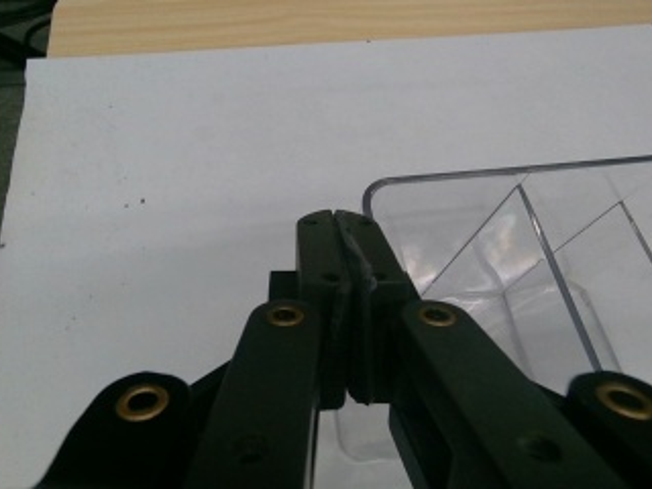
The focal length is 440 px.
distant one of the surface at <62, 292>, the surface at <604, 141> - The surface at <604, 141>
distant one of the surface at <577, 357>, the surface at <398, 133> - The surface at <398, 133>
distant one of the surface at <577, 151>, the surface at <485, 314> - The surface at <577, 151>
the surface at <490, 361> depth (from camera) - 2.6 inches
the surface at <485, 314>–the surface at <577, 357> distance - 1.7 inches
line length the surface at <577, 151> to the surface at <490, 361> - 9.0 inches
the surface at <604, 141> to the surface at <398, 133> dist - 4.7 inches
